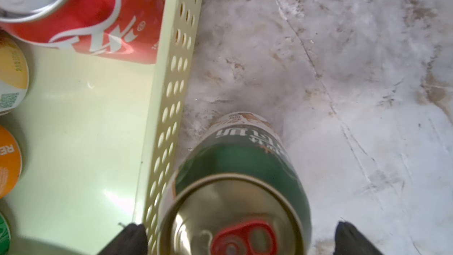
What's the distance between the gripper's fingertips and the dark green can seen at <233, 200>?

Approximately 0.017 m.

